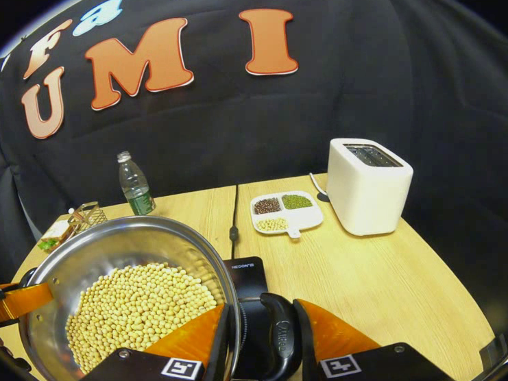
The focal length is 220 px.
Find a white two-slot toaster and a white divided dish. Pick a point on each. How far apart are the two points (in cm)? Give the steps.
White two-slot toaster: pixel (367, 171), depth ≈ 33.6 cm
White divided dish: pixel (303, 218), depth ≈ 48.0 cm
Gap across the image ≈ 12.7 cm
Depth gap = 48.0 − 33.6 = 14.4 cm
Total distance = √(gap across the image² + depth gap²) = √(12.7² + 14.4²) = 19.2 cm
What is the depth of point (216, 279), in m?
0.177
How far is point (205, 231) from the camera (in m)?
0.501
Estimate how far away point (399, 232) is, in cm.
41.3
